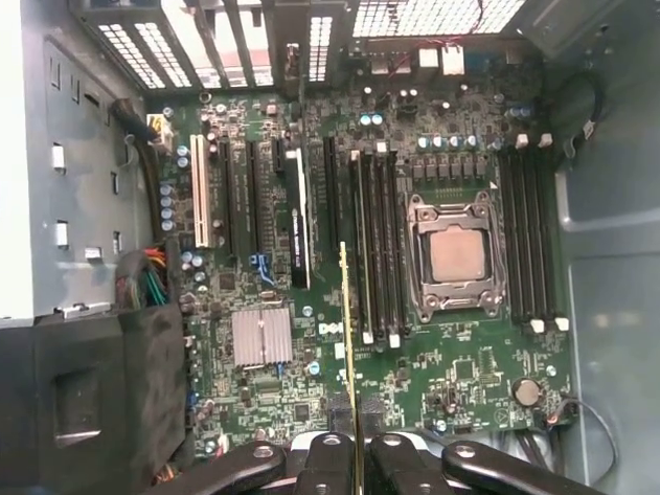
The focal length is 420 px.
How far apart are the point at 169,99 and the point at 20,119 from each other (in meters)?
0.161

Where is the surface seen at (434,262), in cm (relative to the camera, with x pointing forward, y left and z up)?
(32.9, -8.3, -1.2)

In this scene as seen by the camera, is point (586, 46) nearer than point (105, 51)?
No

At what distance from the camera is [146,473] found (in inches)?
8.85

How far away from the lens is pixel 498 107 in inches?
13.65

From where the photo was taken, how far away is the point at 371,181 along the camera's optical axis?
33.2 centimetres

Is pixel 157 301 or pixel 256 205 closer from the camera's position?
pixel 157 301

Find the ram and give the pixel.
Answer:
(347, 332)

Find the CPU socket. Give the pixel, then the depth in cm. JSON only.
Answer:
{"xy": [457, 255], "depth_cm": 33.0}

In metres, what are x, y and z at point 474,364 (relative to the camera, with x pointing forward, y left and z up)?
(0.333, -0.117, -0.095)

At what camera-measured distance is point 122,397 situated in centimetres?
20.3

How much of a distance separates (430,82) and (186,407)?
0.322 metres

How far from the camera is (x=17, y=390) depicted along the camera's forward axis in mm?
170

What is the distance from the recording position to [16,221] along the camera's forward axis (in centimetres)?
17.7

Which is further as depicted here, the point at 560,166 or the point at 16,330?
the point at 560,166

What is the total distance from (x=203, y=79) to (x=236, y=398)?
0.245 meters

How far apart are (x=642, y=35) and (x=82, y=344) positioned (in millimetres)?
355

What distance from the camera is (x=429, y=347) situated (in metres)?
0.332

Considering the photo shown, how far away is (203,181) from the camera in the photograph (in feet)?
1.024
